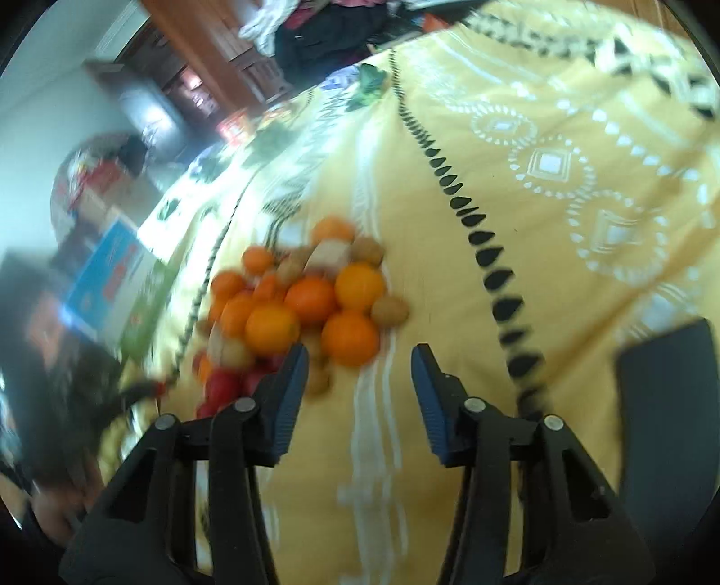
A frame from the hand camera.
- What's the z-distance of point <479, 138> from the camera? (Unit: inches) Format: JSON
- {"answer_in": 9.3}
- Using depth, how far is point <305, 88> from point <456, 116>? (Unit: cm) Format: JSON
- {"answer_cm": 123.6}
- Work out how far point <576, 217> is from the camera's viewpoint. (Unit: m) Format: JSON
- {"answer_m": 0.129}
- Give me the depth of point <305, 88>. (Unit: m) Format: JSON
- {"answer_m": 1.137}
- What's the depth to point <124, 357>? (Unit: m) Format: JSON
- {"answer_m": 0.285}
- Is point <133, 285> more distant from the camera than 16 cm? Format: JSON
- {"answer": true}
